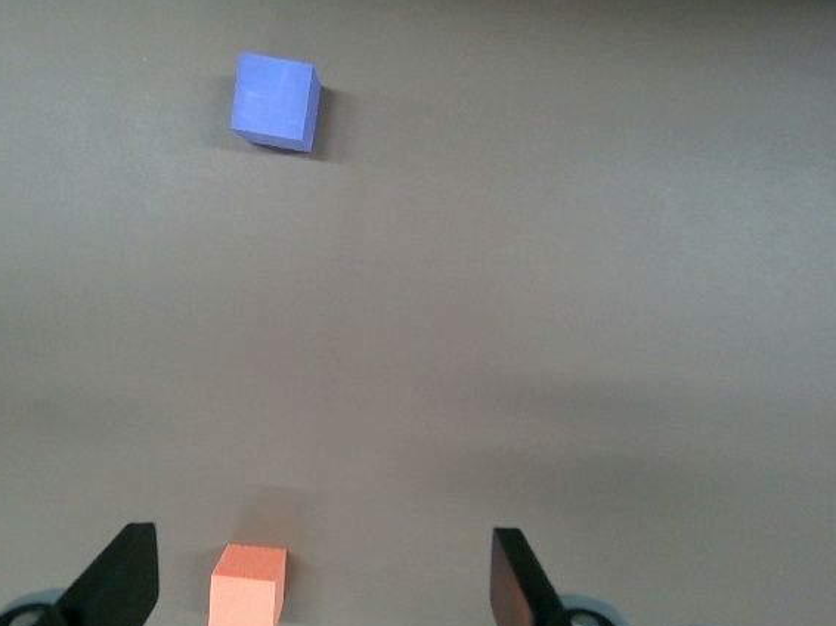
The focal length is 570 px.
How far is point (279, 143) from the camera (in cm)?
49.3
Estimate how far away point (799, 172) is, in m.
0.51
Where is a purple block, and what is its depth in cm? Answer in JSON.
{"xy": [276, 102], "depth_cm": 45.8}
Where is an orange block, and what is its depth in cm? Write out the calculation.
Position in the image: (248, 591)
Endpoints: (209, 589), (283, 596)
Apparent size = sqrt((283 - 209)^2 + (596 - 589)^2) = 74 px
Actual size: about 7.0 cm
Depth = focal length * actual size / apparent size = 570 * 7.0 / 74 = 53.9 cm
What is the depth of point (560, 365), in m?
0.54
